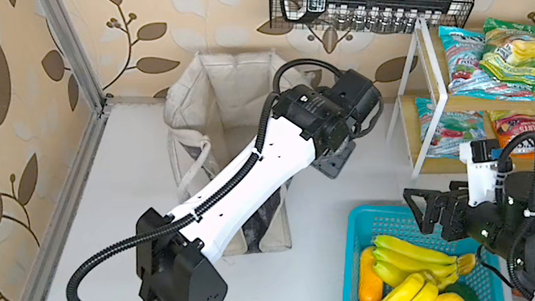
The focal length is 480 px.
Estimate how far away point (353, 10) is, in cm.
87.3
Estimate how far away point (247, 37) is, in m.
1.12
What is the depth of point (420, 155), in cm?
85.3
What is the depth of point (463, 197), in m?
0.67
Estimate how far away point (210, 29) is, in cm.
110.1
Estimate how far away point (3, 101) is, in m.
0.91
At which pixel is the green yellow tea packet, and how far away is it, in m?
(515, 53), 0.756 m
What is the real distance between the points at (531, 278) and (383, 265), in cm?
33.5
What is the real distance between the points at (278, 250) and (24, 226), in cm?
51.1
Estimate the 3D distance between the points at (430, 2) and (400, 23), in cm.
7.3
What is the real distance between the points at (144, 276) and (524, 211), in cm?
44.1
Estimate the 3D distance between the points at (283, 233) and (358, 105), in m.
0.42
